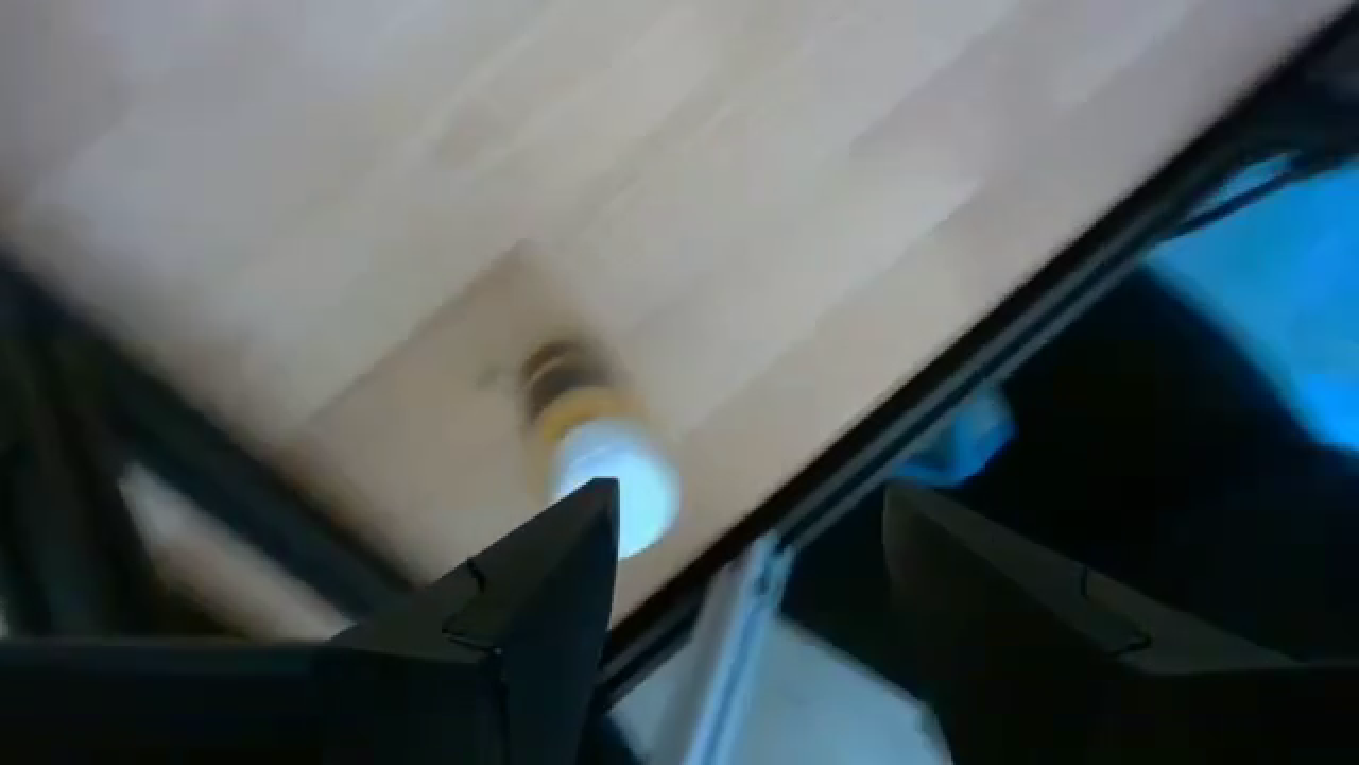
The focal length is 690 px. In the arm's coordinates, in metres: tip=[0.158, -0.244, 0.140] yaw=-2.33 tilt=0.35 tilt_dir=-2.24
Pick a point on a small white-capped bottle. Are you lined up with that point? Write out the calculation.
Small white-capped bottle: at (595, 451)
Where the gripper would land: (571, 319)
Gap right in the image ≈ -0.014 m, after correcting for the viewing angle (in raw pixels, the point is right of the landing spot)
Gap up in the image ≈ -0.010 m
Image right, in the arm's axes = (cos(yaw), sin(yaw)) = (cos(-2.33), sin(-2.33)) = (-0.688, -0.725)
Image up, in the arm's axes = (-sin(yaw), cos(yaw)) = (0.725, -0.688)
Move = gap right × image right + gap up × image up = -0.014 × (-0.688, -0.725) + (-0.010) × (0.725, -0.688) = (0.002, 0.017) m
New position = tip + move = (0.158, -0.244) + (0.002, 0.017) = (0.160, -0.227) m
Distance to move = √(0.002² + 0.017²) = 0.017 m
Lined up (within 0.02 m)? 0.017 < 0.02, so yes
